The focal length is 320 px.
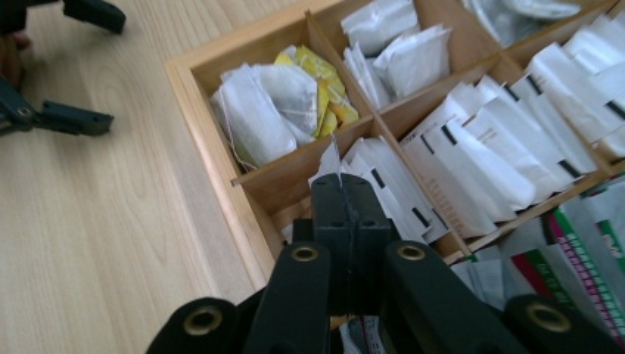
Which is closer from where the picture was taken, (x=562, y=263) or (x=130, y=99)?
(x=562, y=263)

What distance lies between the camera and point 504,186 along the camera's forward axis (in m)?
0.133

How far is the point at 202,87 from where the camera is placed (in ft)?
0.569

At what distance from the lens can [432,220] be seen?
13.4 centimetres

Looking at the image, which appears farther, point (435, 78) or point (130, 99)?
point (130, 99)

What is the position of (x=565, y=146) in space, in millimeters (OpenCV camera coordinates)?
(109, -13, 136)

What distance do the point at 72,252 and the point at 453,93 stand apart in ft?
0.835

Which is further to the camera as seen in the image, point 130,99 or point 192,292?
point 130,99

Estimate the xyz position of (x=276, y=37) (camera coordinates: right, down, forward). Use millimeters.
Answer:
(-19, -74, 171)

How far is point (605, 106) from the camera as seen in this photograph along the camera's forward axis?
140mm

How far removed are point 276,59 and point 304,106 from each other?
3.4 centimetres

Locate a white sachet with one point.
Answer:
(329, 164)

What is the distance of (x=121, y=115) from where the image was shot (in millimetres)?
248

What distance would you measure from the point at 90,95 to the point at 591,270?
33.1 cm

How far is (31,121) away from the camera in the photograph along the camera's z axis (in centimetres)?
20.3

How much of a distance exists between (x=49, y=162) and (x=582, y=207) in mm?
324

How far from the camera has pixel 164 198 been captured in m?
0.222

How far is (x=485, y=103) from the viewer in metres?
0.142
